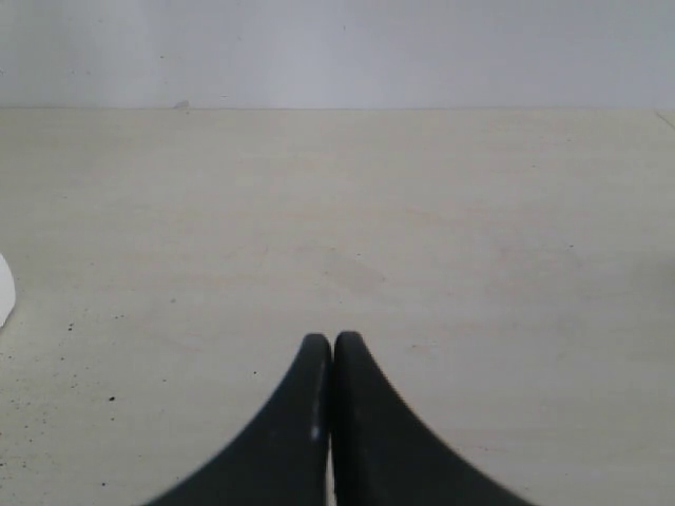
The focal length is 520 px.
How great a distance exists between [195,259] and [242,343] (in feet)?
0.345

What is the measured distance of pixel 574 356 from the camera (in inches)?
13.35

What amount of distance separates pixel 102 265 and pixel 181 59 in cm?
32.7

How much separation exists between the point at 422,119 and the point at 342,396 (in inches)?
23.45

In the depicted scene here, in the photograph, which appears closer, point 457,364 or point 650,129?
point 457,364

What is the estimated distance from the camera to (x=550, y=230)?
45.4cm

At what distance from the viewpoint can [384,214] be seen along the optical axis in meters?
0.479

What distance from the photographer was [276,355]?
1.124ft

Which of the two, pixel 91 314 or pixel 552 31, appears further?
pixel 552 31

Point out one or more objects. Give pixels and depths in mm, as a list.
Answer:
- worktop (443,211): 481 mm

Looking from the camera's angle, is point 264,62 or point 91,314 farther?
point 264,62

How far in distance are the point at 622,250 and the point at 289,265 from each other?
273 millimetres

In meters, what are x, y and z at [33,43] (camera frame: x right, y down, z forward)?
(-0.371, -0.230, 0.642)

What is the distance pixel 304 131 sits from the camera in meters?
0.628

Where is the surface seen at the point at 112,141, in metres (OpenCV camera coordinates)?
(-0.260, -0.104, 0.610)

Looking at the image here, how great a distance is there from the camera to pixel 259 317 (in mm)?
372

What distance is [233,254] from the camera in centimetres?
43.2

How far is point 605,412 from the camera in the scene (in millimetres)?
305
